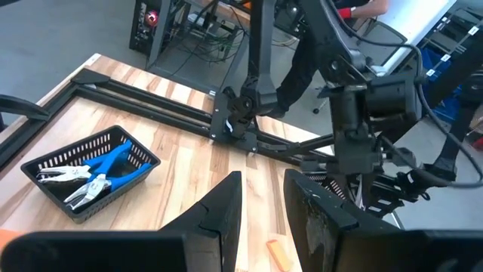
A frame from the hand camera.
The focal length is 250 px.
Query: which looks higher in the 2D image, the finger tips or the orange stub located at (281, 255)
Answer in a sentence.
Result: In the 2D image, the finger tips appear higher than the orange stub located at (281, 255).
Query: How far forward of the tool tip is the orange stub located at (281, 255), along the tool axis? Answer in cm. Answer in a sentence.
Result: Looking down the gripper's axis, the fingertips are behind the orange stub located at (281, 255) by 26.2 centimeters.
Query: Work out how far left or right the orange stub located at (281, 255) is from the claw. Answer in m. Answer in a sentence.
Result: Compared with the fingertips, the orange stub located at (281, 255) sits off to the side by 0.061 meters to the right.
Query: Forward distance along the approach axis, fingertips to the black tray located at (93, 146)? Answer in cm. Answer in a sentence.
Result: Ignoring sideways offset, the black tray located at (93, 146) is ahead of the fingertips along the approach axis by 30.0 centimeters.
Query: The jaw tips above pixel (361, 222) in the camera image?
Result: Yes.
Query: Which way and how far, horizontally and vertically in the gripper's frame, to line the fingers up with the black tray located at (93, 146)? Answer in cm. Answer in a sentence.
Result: It's 27.6 centimeters to the left and 10.4 centimeters down in the gripper's frame.
